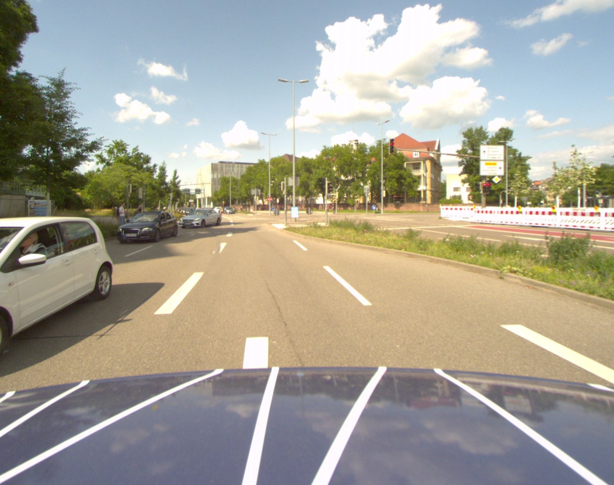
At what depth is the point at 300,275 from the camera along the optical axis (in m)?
7.59

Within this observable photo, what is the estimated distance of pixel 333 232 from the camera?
16.2 meters

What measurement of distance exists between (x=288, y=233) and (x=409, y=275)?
33.3ft

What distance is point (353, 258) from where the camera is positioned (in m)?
9.77

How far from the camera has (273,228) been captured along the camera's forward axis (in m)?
22.1

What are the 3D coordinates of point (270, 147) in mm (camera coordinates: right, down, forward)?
(-5721, -14427, 46370)

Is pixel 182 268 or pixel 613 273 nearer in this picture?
pixel 613 273

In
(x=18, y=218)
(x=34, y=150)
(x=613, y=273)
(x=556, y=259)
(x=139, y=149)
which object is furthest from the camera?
(x=139, y=149)

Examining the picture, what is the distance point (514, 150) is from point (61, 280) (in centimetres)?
9533

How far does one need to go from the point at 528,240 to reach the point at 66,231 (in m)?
16.4

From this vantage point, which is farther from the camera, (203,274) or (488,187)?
(488,187)

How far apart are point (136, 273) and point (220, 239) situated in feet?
25.5

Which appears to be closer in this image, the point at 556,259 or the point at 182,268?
the point at 556,259

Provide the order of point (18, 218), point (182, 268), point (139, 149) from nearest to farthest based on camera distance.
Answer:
point (182, 268)
point (18, 218)
point (139, 149)

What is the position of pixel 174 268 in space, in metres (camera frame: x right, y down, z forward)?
(-3.74, 0.73, 8.60)

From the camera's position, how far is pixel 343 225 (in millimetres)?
17598

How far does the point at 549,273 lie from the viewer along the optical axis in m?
7.40

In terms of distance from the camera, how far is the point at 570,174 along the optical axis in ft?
83.8

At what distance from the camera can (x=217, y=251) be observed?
11.7m

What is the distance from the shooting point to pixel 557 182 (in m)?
32.2

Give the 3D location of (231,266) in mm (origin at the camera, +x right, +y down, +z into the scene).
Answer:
(-2162, 673, 8799)

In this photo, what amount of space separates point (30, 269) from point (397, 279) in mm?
6322

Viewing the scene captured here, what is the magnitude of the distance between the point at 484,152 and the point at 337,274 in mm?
23519
